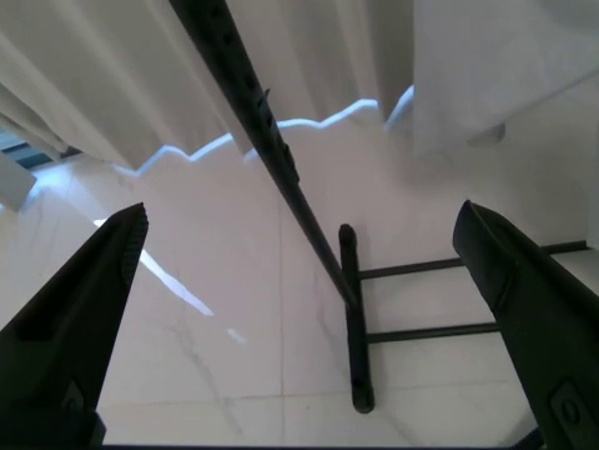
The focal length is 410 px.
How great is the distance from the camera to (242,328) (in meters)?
0.937

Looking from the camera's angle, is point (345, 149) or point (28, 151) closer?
point (345, 149)

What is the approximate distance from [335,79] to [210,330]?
72.7cm

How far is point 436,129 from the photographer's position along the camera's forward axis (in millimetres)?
575

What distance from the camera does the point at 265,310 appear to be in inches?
37.30

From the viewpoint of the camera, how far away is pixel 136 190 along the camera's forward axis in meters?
1.275

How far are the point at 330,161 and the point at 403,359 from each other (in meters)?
0.545

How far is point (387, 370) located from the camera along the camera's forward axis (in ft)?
2.666

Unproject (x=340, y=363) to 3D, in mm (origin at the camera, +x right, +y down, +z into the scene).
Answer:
(82, 284, 843)

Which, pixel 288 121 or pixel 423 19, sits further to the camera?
pixel 288 121

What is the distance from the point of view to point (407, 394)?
78.2 centimetres

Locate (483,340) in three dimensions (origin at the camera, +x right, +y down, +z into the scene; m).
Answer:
(0.347, 0.219, 0.794)

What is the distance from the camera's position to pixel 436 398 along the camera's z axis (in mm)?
766

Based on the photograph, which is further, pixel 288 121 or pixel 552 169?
pixel 288 121

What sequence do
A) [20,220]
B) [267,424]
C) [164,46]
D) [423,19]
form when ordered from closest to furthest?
[423,19] < [267,424] < [164,46] < [20,220]

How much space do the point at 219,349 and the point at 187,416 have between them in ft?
0.510

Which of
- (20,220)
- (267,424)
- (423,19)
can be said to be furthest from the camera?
(20,220)

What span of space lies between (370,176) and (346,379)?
50.0 centimetres

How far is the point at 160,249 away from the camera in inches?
44.29

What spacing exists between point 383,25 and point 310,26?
171 mm

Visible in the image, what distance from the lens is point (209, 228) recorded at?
1113mm

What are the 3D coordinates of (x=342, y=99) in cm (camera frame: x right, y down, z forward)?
(12.0, -35.3, 115.5)

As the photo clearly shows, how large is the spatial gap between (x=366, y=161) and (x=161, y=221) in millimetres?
609
